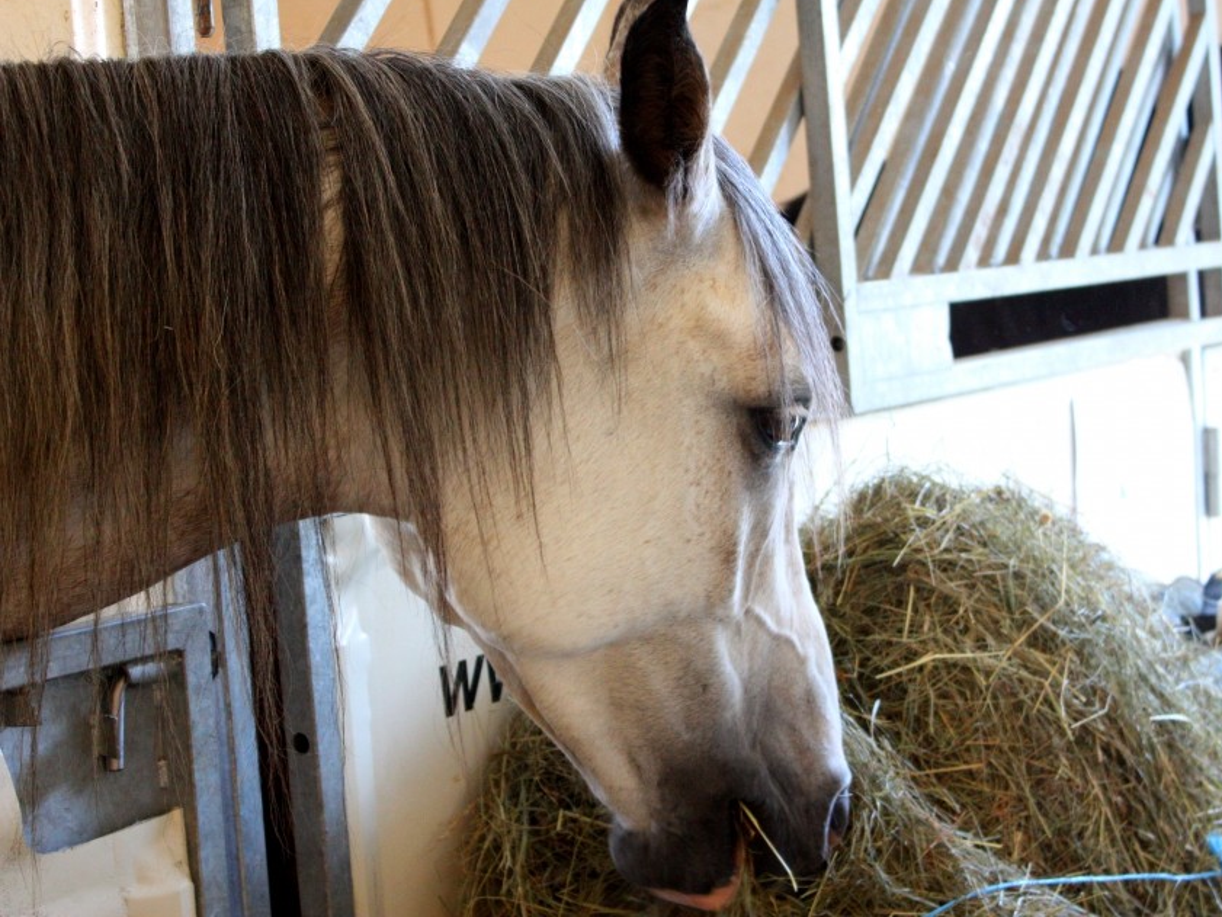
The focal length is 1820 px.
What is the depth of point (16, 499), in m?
1.527
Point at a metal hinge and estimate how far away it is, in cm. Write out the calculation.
Pixel: (1211, 471)
Opposite edges: (1211, 426), (1212, 516)
Size in pixels = sqrt((1212 - 1211)**2 + (516 - 426)**2) = 90 px
Physical size ~ 16.2 cm
Depth = focal length * physical size / size in pixels = 1820 * 16.2 / 90 = 327.6 cm
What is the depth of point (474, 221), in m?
1.598
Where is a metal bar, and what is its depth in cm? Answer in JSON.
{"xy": [1044, 361], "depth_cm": 284.8}
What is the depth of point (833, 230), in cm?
248.5
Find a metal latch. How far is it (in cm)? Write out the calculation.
Pixel: (119, 707)
Opposite edges: (102, 759), (147, 660)
Size in pixels = sqrt((147 - 102)**2 + (759 - 660)**2) = 109 px
Physical size ~ 10.7 cm
Depth = focal length * physical size / size in pixels = 1820 * 10.7 / 109 = 178.7 cm
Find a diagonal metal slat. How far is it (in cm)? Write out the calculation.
Pixel: (1163, 137)
Opposite edges: (1122, 250), (1203, 12)
Size in pixels = sqrt((1203 - 1122)**2 + (250 - 12)**2) = 251 px
Physical size ~ 45.0 cm
Depth = focal length * physical size / size in pixels = 1820 * 45.0 / 251 = 326.3 cm
